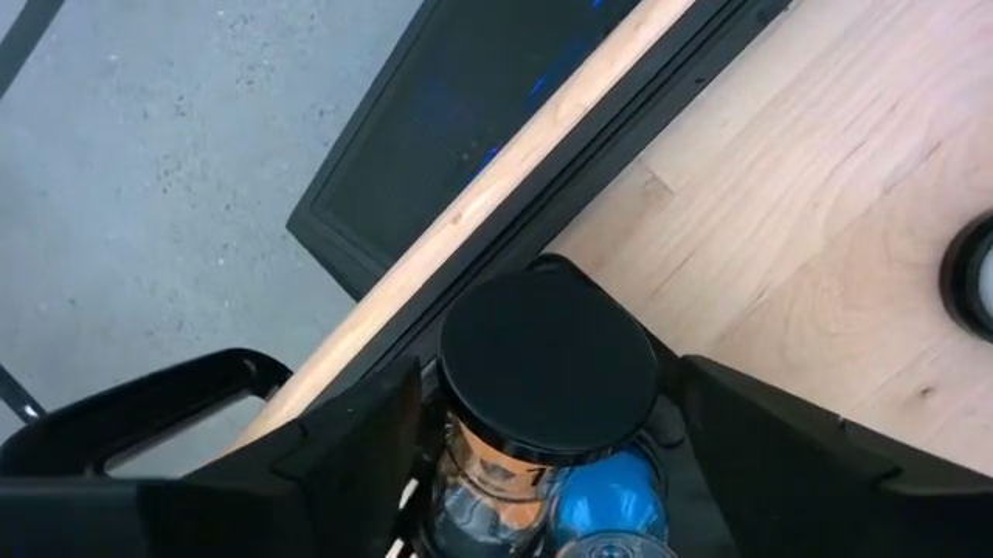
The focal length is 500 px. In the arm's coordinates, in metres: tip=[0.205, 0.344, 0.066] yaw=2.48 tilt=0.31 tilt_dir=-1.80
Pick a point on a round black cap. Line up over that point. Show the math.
Round black cap: at (542, 365)
Spot straight below the gripper: (546, 372)
Error right in the picture ≈ 0.000 m
Error up in the picture ≈ 0.004 m
Picture right, in the arm's axes = (cos(yaw), sin(yaw)) = (cos(2.48), sin(2.48)) = (-0.789, 0.614)
Picture up, in the arm's axes = (-sin(yaw), cos(yaw)) = (-0.614, -0.789)
Move = error right × picture right + error up × picture up = 0.000 × (-0.789, 0.614) + 0.004 × (-0.614, -0.789) = (-0.002, -0.003) m
New position = tip + move = (0.205, 0.344) + (-0.002, -0.003) = (0.203, 0.341) m
Distance to move = √((-0.002)² + (-0.003)²) = 0.004 m
Already lined up (within 0.02 m)? 0.004 < 0.02, so yes
